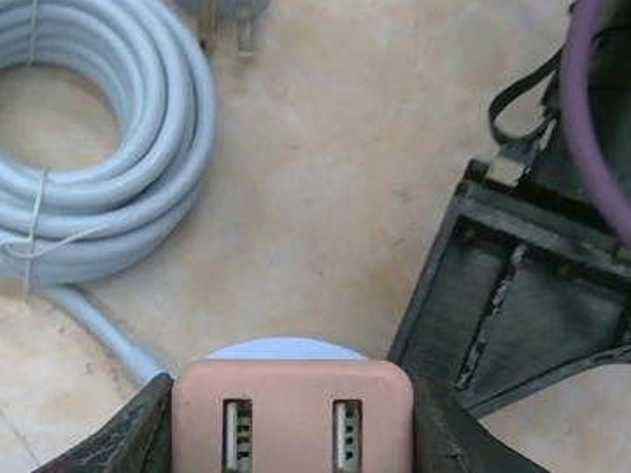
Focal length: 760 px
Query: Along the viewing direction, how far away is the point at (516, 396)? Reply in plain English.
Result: 22 cm from the camera.
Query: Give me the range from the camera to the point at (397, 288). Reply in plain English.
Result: It's 30 cm away.
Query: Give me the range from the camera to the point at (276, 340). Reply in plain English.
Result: Roughly 26 cm.
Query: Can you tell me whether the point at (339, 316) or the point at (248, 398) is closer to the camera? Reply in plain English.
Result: The closer one is the point at (248, 398).
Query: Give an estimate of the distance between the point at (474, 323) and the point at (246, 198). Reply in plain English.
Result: Approximately 11 cm.
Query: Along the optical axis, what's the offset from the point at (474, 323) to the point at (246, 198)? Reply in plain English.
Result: Estimated 6 cm.
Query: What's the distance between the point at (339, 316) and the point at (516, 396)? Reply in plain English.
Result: Around 9 cm, point to point.
